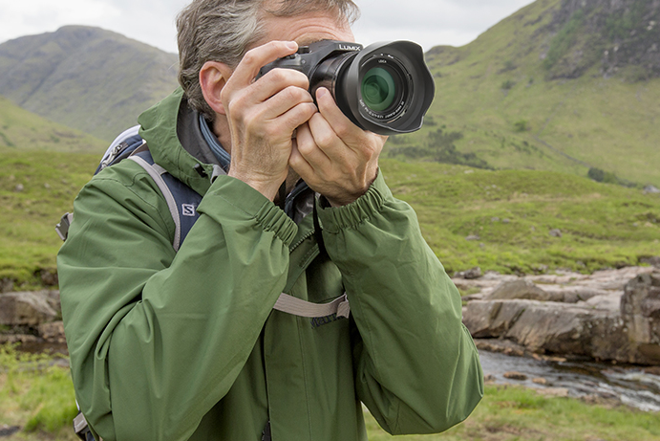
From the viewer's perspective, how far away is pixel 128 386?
123cm

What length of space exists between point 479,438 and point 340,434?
26.3 ft

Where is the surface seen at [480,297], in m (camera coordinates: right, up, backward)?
(6.40, -3.23, -23.55)

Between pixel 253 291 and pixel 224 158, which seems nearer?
pixel 253 291

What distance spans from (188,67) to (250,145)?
2.01ft

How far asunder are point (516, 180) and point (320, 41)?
74.5 m

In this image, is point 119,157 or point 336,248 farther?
point 119,157

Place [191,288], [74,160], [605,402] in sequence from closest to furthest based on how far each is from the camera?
1. [191,288]
2. [605,402]
3. [74,160]

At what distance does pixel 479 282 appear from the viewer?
1129 inches

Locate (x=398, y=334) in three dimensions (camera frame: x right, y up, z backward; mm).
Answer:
(179, -295, -1458)

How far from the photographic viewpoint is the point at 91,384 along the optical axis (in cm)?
130

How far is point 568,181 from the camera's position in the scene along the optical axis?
71.0 metres

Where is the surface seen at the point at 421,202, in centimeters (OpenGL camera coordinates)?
(1007, 197, -6180)

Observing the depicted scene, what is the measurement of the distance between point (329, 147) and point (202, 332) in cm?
51

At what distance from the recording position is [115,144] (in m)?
1.82

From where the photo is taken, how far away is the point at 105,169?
61.7 inches

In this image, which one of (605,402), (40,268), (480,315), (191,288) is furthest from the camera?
(40,268)

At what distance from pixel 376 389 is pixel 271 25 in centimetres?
108

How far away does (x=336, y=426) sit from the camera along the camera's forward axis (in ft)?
5.15

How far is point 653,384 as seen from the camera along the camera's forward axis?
14.2 m

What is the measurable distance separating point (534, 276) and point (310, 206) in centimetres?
3047

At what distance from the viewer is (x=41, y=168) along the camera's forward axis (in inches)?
2160

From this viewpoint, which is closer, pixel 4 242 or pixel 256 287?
pixel 256 287
